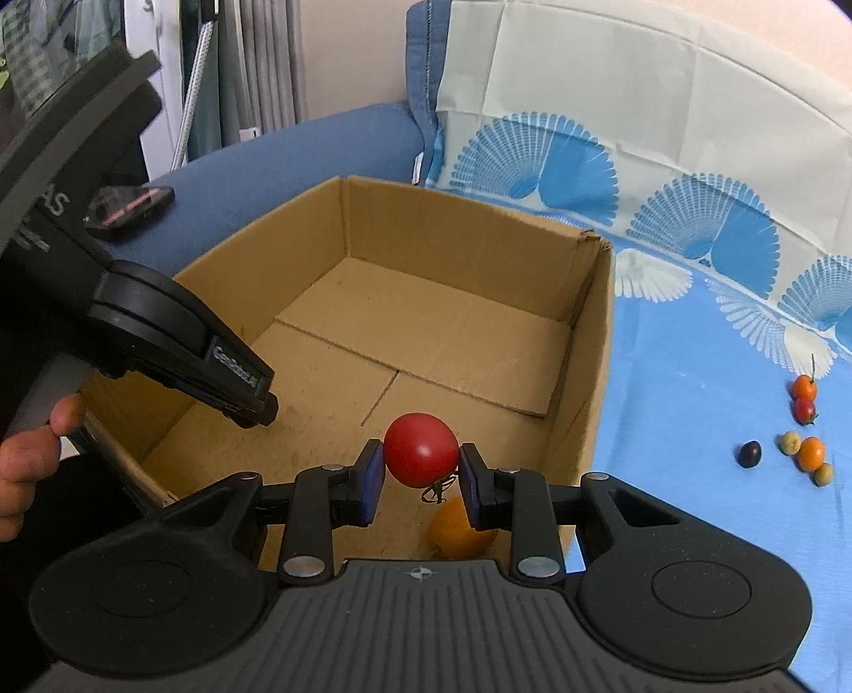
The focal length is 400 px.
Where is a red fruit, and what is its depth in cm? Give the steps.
Location: (421, 448)
Opposite edges: (400, 416), (438, 480)
Size in pixels = √((438 - 400)² + (480 - 416)²) = 74 px
True size ≈ 2.7 cm
Depth = focal length × true size / size in pixels = 400 × 2.7 / 74 = 14.6 cm
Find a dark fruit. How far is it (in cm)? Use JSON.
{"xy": [750, 453], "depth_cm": 27.3}
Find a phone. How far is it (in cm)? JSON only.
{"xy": [120, 208], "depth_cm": 25.7}
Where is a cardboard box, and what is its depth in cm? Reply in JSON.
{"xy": [383, 301], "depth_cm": 38.9}
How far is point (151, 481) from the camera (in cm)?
13.5
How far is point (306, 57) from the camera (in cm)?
78.1
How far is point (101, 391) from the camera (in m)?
0.20
